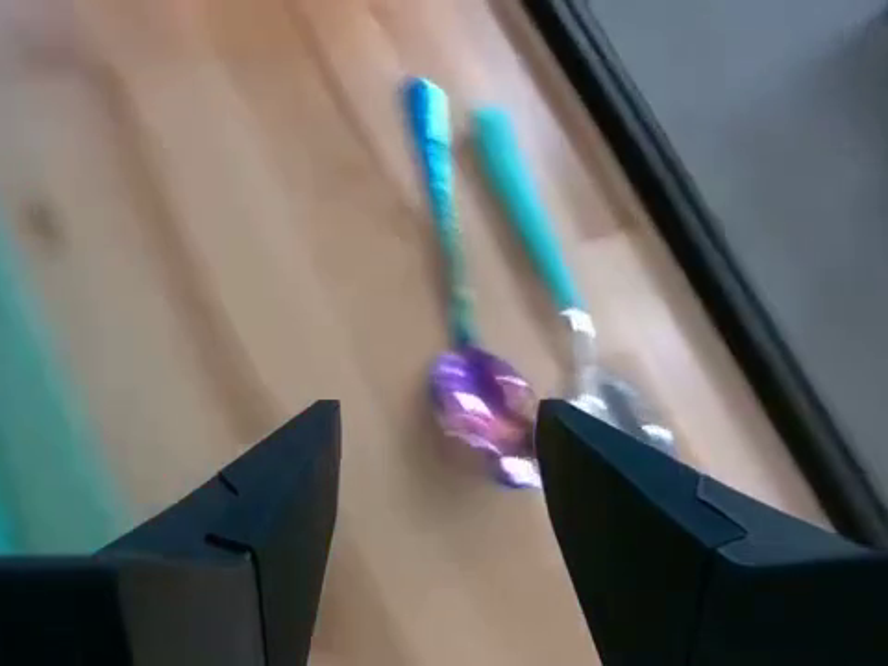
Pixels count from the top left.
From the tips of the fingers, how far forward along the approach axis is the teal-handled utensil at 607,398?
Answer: Roughly 0.142 metres
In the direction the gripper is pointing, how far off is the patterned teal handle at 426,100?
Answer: Roughly 0.226 metres
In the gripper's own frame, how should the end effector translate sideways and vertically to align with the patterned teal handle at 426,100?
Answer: 0.004 metres right, 0.059 metres up
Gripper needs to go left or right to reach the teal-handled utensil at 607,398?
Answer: Right
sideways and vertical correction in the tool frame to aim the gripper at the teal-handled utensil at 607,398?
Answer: 0.082 metres right, 0.064 metres down
